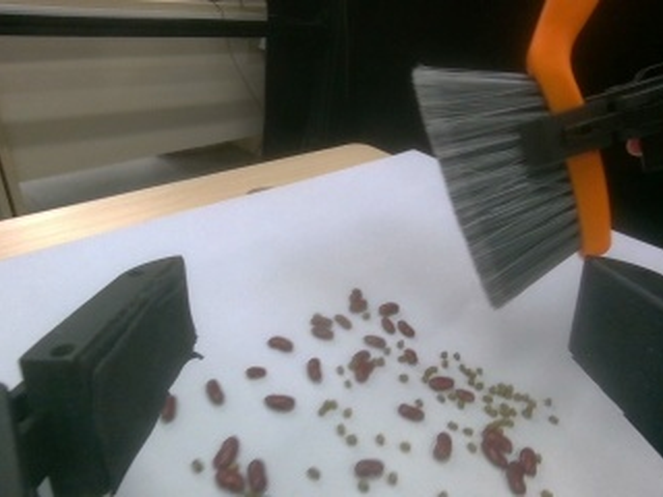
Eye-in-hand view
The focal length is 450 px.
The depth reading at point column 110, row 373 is 6 centimeters.
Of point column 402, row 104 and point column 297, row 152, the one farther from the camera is point column 297, row 152.
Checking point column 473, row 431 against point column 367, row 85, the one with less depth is point column 473, row 431.
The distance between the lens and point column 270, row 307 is 32 centimeters.
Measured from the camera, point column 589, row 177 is 23 centimeters away.
